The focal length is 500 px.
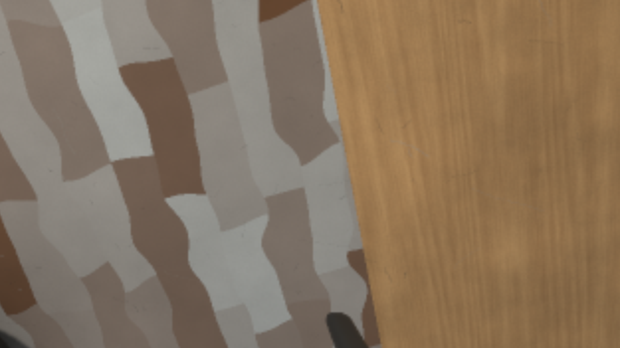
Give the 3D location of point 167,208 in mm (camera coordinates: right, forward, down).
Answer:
(-62, 205, 15)

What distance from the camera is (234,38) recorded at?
0.183 metres

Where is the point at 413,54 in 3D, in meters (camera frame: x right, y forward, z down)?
(0.037, 0.202, -0.046)

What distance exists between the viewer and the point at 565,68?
218mm

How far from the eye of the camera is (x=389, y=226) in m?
0.233

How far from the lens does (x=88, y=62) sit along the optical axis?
174 millimetres

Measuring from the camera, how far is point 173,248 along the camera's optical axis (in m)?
0.214

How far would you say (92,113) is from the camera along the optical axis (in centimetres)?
18.2

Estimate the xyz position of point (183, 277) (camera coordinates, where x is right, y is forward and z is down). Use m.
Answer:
(-0.059, 0.221, 0.048)

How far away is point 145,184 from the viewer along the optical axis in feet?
0.653

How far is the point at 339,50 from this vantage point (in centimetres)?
19.5

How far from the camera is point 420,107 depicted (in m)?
0.212
